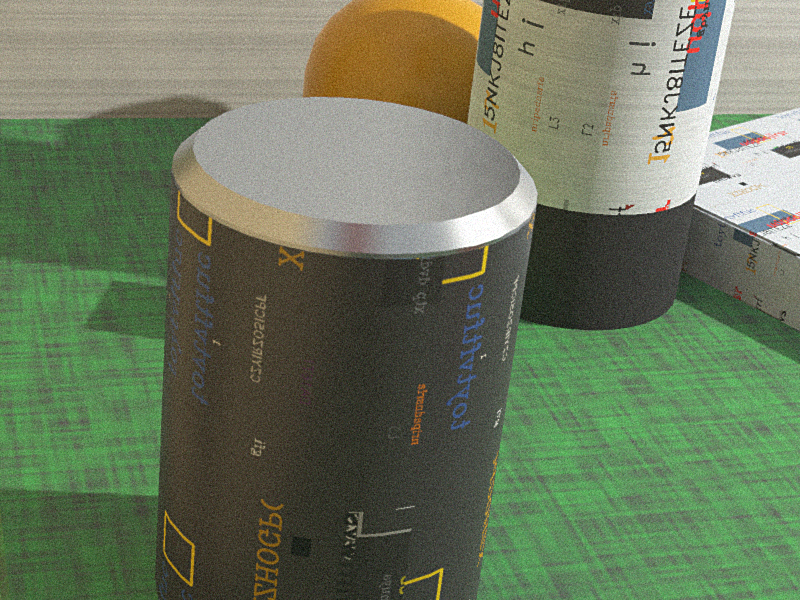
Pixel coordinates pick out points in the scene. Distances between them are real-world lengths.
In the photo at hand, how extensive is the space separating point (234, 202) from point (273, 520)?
0.066 metres

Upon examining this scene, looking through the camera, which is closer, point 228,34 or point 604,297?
point 604,297

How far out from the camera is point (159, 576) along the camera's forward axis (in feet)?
1.174

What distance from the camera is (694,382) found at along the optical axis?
1.589ft

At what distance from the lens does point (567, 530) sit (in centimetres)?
40.9

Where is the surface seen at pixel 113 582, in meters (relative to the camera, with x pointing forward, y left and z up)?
(0.372, 0.066, -0.065)

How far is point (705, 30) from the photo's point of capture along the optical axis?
47.3 centimetres

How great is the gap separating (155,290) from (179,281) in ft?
0.609

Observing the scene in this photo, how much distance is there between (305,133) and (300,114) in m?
0.011

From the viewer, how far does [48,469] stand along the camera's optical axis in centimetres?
40.9

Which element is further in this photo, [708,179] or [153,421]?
[708,179]

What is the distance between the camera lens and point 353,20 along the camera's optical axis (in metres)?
0.554

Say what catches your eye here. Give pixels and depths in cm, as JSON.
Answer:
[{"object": "can", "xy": [336, 352], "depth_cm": 30.4}]

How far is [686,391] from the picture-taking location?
1.571 feet

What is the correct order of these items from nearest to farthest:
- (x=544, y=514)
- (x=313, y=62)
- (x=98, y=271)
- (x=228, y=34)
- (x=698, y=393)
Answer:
(x=544, y=514)
(x=698, y=393)
(x=98, y=271)
(x=313, y=62)
(x=228, y=34)

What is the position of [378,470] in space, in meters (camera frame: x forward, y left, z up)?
(0.317, 0.004, -0.033)

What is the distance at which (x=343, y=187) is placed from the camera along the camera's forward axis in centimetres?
31.0

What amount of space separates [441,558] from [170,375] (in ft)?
0.223
